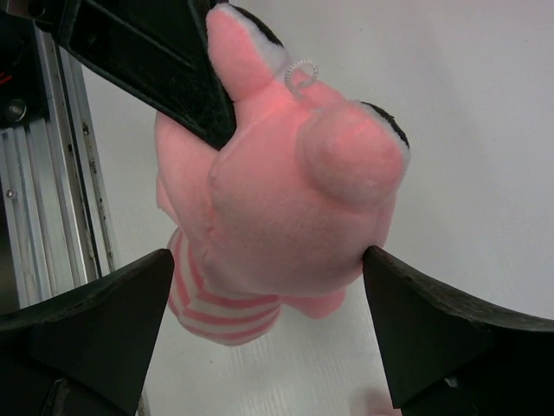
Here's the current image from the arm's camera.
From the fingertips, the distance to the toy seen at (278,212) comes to 3 centimetres.
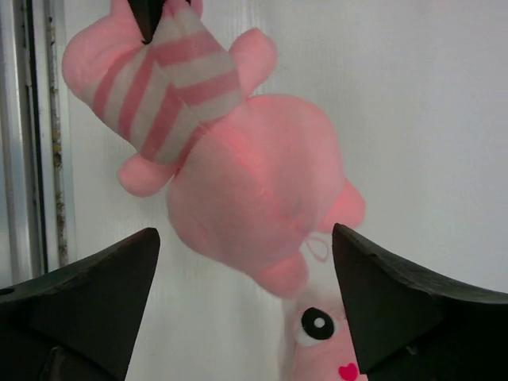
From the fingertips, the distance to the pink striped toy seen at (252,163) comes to 3 centimetres.
